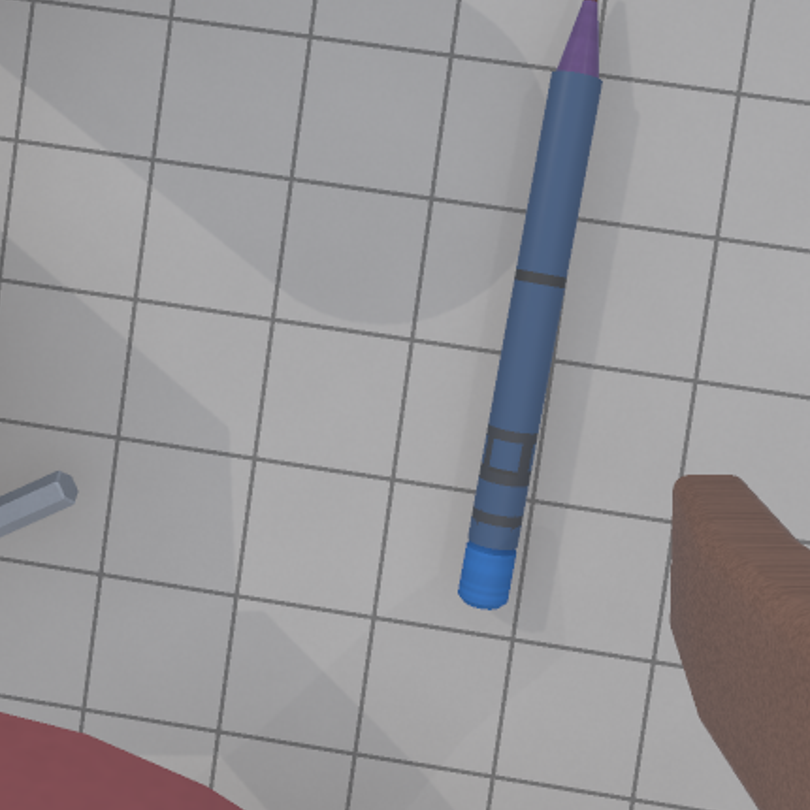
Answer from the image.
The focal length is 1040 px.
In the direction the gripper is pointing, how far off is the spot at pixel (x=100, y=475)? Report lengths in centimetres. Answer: 3.4 centimetres
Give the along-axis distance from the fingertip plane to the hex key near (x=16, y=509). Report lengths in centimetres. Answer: 2.8 centimetres
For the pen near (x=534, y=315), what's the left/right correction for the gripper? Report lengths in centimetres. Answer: right 2.9 centimetres
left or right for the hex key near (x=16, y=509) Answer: left
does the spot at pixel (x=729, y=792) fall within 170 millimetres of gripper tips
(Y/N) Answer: Y
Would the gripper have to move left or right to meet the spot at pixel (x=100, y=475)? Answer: left
